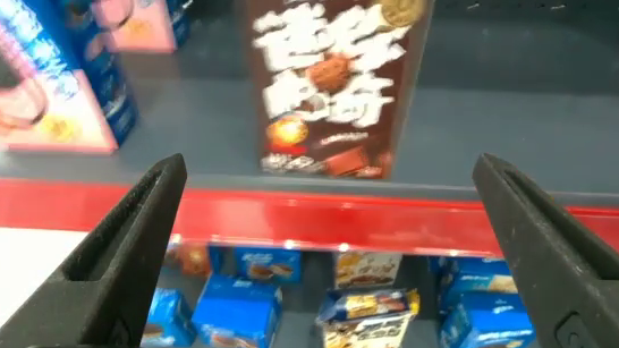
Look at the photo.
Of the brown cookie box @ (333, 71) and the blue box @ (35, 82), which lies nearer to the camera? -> the brown cookie box
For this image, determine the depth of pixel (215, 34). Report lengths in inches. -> about 16.2 in
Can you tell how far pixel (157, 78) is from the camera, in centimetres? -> about 35.1 cm
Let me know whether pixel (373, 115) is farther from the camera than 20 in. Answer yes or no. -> no
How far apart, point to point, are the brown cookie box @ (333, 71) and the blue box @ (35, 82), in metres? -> about 0.198 m
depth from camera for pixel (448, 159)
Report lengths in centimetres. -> about 27.3 cm
